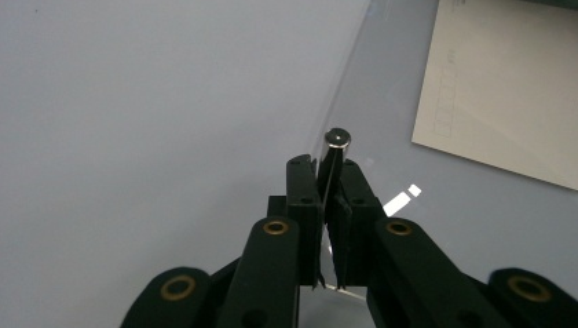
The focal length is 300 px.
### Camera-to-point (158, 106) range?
6.7 inches

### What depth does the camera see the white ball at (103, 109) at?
No white ball in this image

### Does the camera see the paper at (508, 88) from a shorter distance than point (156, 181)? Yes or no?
No

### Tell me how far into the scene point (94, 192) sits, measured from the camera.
5.5 inches

